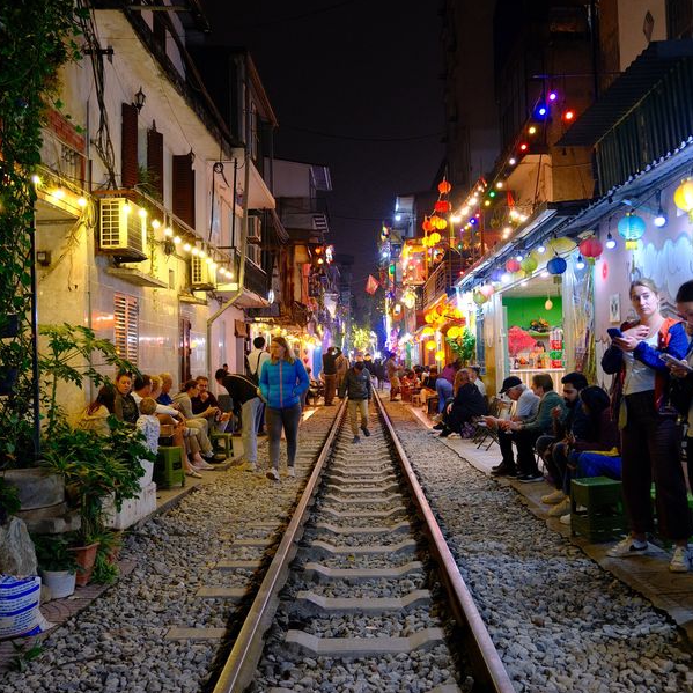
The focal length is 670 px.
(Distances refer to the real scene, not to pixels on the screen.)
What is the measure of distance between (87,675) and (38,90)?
456 centimetres

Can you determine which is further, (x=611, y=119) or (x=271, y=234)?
(x=271, y=234)

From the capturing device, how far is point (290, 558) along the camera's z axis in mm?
5852

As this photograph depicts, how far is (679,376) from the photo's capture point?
4324mm

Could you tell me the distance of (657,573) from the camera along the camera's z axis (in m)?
5.12

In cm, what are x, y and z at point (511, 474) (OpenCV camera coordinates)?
(247, 192, 1005)

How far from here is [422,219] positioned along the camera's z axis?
5042 cm

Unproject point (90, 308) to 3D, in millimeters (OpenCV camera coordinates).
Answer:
(-3897, -582, 10326)

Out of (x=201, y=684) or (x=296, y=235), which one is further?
(x=296, y=235)

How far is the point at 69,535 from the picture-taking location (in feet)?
18.1

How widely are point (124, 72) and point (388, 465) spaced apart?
8.53 m

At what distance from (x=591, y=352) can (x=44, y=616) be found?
10.5 m

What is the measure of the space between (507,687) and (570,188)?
51.1ft

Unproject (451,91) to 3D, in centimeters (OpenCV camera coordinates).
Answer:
(577, -1393, 3686)

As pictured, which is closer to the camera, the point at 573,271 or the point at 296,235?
the point at 573,271

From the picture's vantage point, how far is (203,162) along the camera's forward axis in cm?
1831

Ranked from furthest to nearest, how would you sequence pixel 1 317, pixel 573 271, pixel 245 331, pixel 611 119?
pixel 245 331 > pixel 573 271 > pixel 611 119 > pixel 1 317

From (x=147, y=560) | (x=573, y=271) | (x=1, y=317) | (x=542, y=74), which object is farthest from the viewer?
(x=542, y=74)

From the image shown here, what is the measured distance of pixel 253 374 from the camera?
12895mm

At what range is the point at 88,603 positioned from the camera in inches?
198

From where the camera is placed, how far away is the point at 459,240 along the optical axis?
28.6 m

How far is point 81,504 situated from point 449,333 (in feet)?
69.1

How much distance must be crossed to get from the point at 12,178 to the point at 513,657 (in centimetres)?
503
